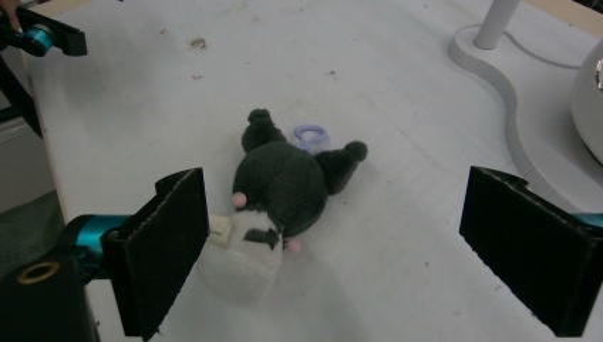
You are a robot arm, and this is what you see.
Query: What distance is the plush toy from the camera at in centimetres? Return JSON.
Result: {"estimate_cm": 18.2}
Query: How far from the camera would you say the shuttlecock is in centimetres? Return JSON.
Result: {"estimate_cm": null}
Query: Give the depth of the point at x=418, y=81 relative to the camera. I need it in centimetres. Return JSON.
Result: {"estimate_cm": 28.8}
